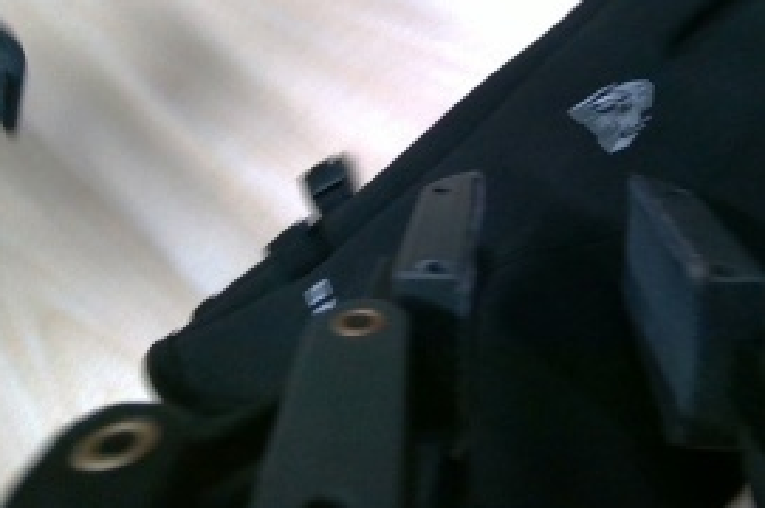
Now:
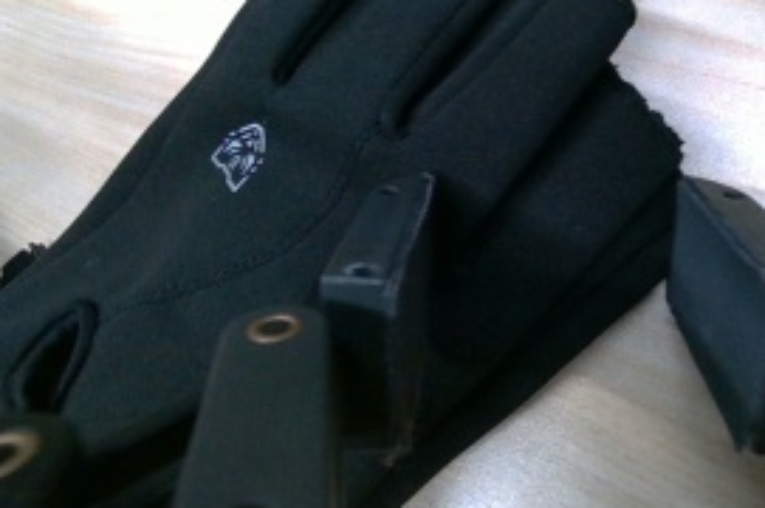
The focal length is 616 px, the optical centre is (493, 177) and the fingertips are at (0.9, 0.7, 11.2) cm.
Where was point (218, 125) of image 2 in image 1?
[588, 80]
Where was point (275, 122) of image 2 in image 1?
[664, 83]
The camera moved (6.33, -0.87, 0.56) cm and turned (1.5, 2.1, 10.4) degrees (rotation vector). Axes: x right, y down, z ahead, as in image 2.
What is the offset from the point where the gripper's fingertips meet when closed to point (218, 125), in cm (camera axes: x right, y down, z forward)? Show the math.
Match in image 1: (588, 80)
Lens distortion: small
With the camera's turn undone = (588, 80) rotated by (-1.5, -2.1, -10.4) degrees = (547, 83)
Parallax in x = 547 - 218 = 329 px
Pixels from centre = 547 - 493 = 54 px
Depth = (focal length * move right - pixels from centre * move ahead) / parallax = (616 * 6.33 - 54 * 0.56) / 329 = (3899.28 - 30.24) / 329 = 3869.04 / 329 = 11.8 cm
Right of the camera = (x - centre x) * depth / focal length = (218 - 493) * 11.8 / 616 = -5.3 cm
Down from the camera = (y - centre y) * depth / focal length = (125 - 177) * 11.8 / 616 = -1.0 cm
From the fingertips = (right, down, depth) - fingertips = (-5.3, -1.0, 11.8) - (0.9, 0.7, 11.2) = (-6.2, -1.7, 0.6) cm
Between the fingers? no
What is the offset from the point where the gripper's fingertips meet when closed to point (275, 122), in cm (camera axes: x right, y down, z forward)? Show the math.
Match in image 1: (664, 83)
Lens distortion: small
With the camera's turn undone = (664, 83) rotated by (-1.5, -2.1, -10.4) degrees = (621, 73)
Parallax in x = 621 - 275 = 346 px
Pixels from centre = 621 - 493 = 128 px
Depth = (focal length * move right - pixels from centre * move ahead) / parallax = (616 * 6.33 - 128 * 0.56) / 346 = (3899.28 - 71.68) / 346 = 3827.6 / 346 = 11.1 cm
Right of the camera = (x - centre x) * depth / focal length = (275 - 493) * 11.1 / 616 = -3.9 cm
Down from the camera = (y - centre y) * depth / focal length = (122 - 177) * 11.1 / 616 = -1.0 cm
From the fingertips = (right, down, depth) - fingertips = (-3.9, -1.0, 11.1) - (0.9, 0.7, 11.2) = (-4.8, -1.7, -0.1) cm
Between the fingers? maybe
